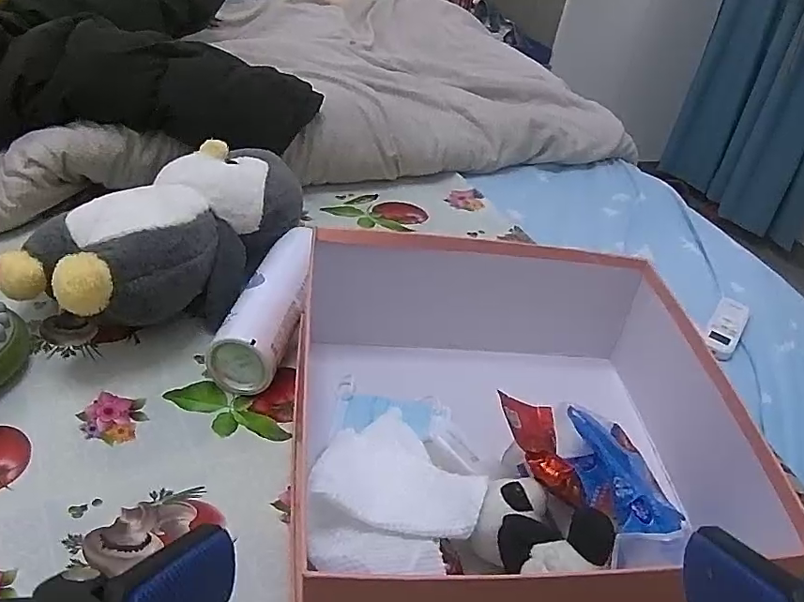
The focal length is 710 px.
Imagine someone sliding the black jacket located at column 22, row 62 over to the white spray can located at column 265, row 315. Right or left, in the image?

right

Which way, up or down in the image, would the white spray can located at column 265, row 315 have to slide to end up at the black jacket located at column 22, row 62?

up

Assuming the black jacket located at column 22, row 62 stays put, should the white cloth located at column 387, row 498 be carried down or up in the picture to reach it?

up

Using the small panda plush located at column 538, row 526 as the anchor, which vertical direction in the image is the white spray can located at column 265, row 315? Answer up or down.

up

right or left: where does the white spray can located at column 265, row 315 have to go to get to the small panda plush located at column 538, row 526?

right

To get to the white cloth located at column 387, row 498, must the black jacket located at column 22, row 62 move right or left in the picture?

right

